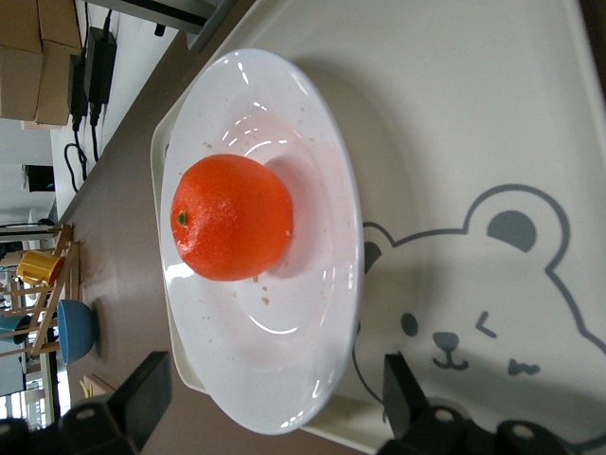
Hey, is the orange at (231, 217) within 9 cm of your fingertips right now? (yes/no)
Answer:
Yes.
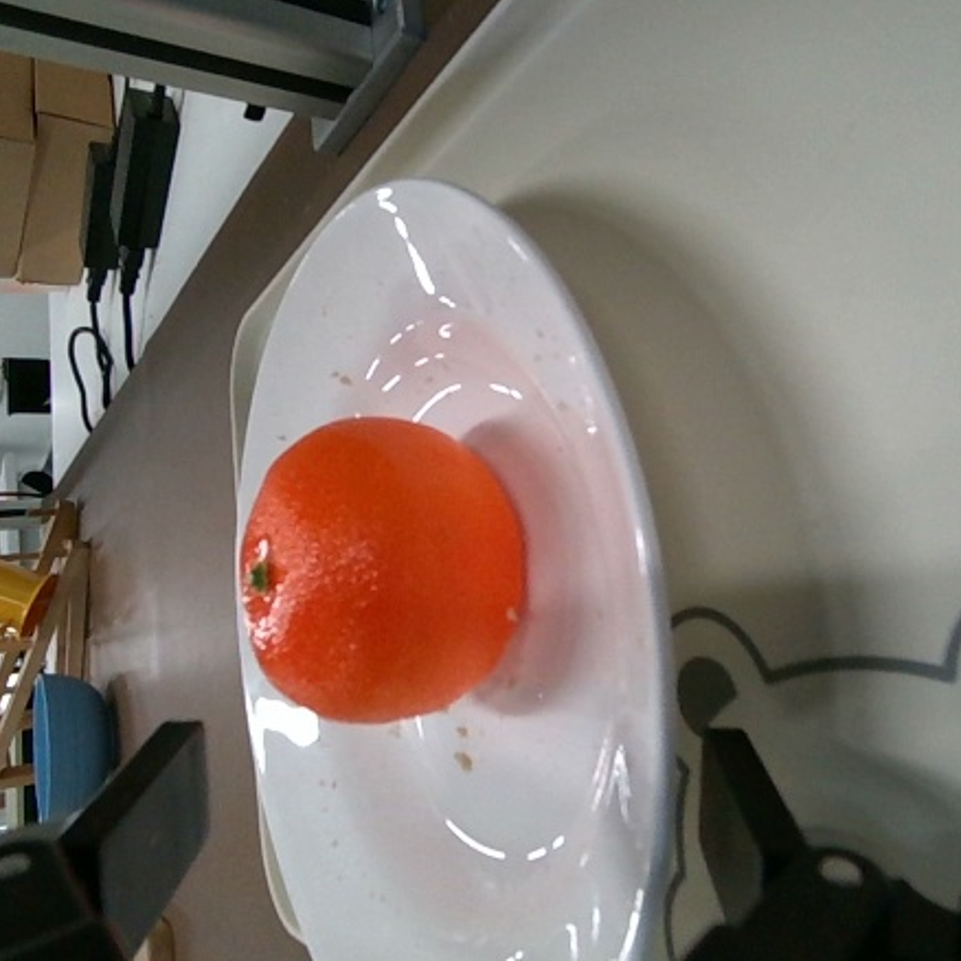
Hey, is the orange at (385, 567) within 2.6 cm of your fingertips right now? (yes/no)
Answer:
No.
